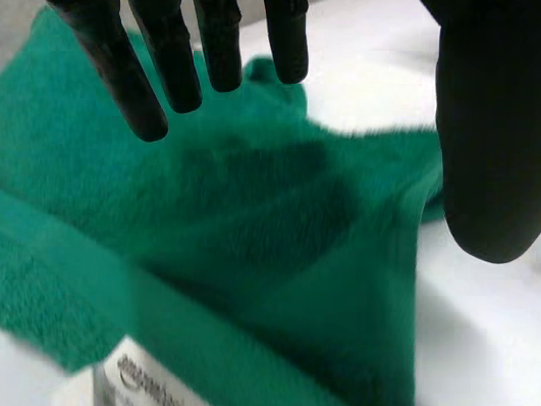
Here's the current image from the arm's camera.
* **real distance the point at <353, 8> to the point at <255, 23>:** 18.0 centimeters
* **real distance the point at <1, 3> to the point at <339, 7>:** 50.9 centimeters
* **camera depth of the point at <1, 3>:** 59.3 centimeters
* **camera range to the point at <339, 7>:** 65.8 centimeters
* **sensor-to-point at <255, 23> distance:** 71.4 centimeters
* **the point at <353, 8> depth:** 63.2 centimeters
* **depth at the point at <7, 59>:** 62.6 centimeters
